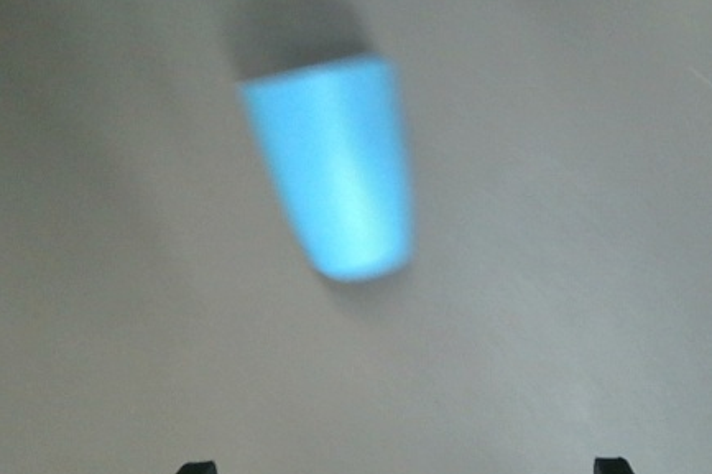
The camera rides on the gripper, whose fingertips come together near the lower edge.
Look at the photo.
> In the camera on the hand, the cup at (332, 170) is how much up or down from the gripper center line in cm? Use a full sentence.
Looking through the wrist camera, the vertical separation between the gripper's forward line and the cup at (332, 170) is 7.5 cm up.
> The cup at (332, 170), relative to the gripper: left side or right side? Use a full sentence.
To reach the cup at (332, 170), the hand has to go left.
> how far ahead along the gripper direction is the cup at (332, 170)
In cm, please. Use a full sentence.
For the fingertips to be even with the cup at (332, 170), the arm must advance 15.9 cm.
